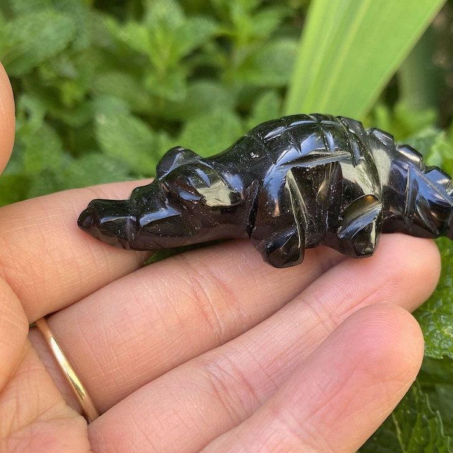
Operator: In the actual world, the gold ring at 68,373 is how far from the black stone carving at 292,195? Tell me briefly.
Robot: Just about 5.1 cm.
Operator: Give the 3D distance separating the point at 328,413 and the point at 42,20. Tell me briefly.
Robot: roughly 11.4 cm
Operator: The point at 342,51 from the point at 37,143, distance? Tell me briefly.
Robot: Just about 7.3 cm.
Operator: How far does the point at 342,51 lie from the point of view of this shot? Tell me briefly.
Robot: It's about 20.0 cm away.
